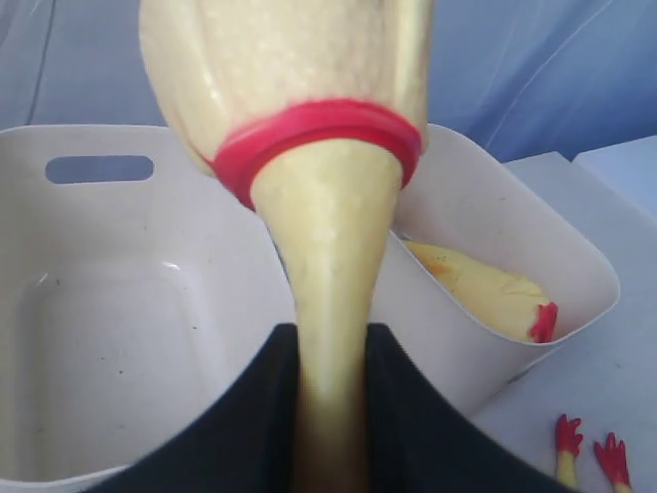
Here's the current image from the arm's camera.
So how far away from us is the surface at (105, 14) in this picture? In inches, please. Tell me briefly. The scene depth at the surface at (105, 14) is 18.0 inches.
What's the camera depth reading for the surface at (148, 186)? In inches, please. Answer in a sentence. From the look of it, the surface at (148, 186) is 17.3 inches from the camera.
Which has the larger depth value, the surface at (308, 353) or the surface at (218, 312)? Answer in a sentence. Comparing the surface at (308, 353) with the surface at (218, 312), the object at greater depth is the surface at (218, 312).
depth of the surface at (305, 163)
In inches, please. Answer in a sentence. Seen from the camera, the surface at (305, 163) lies at a depth of 3.9 inches.
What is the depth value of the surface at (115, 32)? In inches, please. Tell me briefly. The depth of the surface at (115, 32) is 18.6 inches.
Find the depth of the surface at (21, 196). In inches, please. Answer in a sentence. Along the camera's viewing axis, the surface at (21, 196) is 15.3 inches out.
